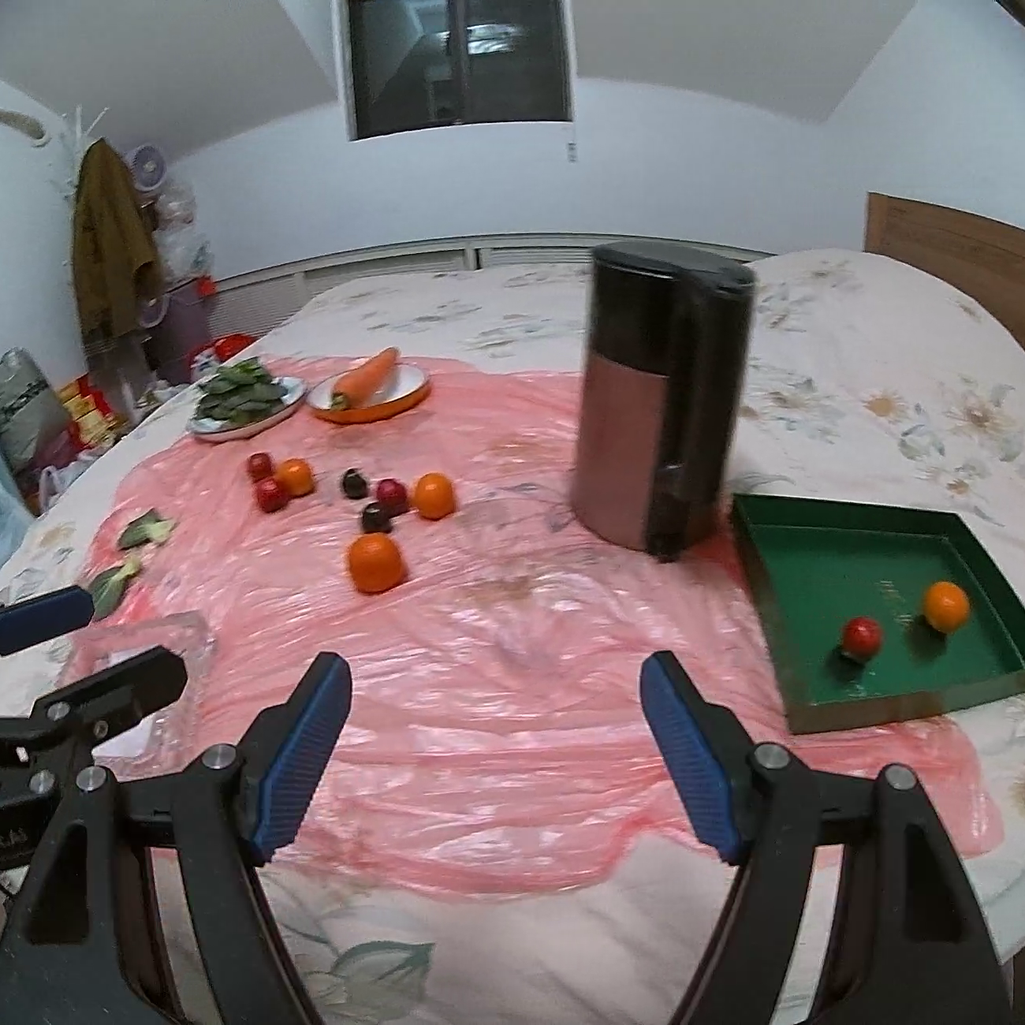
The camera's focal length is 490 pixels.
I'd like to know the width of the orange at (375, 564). 4.3 cm
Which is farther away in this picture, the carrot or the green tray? the carrot
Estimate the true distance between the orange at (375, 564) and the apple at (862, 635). 35.1 cm
